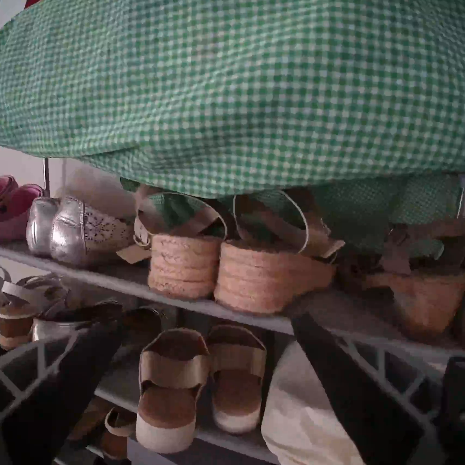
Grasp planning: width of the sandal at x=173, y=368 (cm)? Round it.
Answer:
7
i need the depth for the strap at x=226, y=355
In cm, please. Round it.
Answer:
36
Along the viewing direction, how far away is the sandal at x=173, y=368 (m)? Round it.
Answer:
0.31
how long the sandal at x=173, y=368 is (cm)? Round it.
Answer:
14
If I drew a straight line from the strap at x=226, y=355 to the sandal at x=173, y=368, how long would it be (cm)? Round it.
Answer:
8
